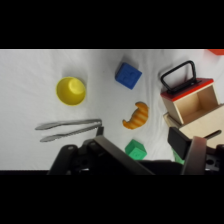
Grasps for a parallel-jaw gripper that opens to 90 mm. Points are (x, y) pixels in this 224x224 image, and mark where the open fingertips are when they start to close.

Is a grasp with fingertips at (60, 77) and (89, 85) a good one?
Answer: Yes

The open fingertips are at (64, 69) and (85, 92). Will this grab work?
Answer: No

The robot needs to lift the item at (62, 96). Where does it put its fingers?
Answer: [[64, 74], [90, 90]]

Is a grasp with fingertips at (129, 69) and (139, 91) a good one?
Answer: No

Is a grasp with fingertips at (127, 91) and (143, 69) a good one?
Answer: Yes

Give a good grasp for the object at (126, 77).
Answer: [[116, 68], [137, 82]]

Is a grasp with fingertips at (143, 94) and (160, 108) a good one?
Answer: No

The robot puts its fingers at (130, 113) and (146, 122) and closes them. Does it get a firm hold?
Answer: Yes

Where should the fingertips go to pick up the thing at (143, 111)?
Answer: [[129, 111], [147, 123]]

